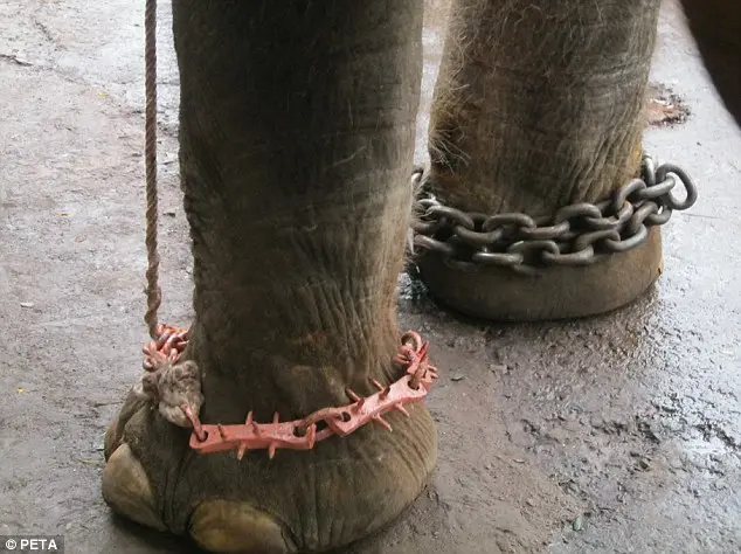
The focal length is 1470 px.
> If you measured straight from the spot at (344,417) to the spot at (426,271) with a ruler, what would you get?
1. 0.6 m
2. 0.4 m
1.
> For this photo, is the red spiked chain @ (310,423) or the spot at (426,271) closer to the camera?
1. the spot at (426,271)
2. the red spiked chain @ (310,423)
2.
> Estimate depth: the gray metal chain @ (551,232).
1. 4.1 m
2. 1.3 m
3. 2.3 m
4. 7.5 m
3.
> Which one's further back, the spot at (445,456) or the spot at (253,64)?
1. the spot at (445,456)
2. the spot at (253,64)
1.
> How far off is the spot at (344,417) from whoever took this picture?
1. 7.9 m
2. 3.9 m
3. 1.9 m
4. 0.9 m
3.
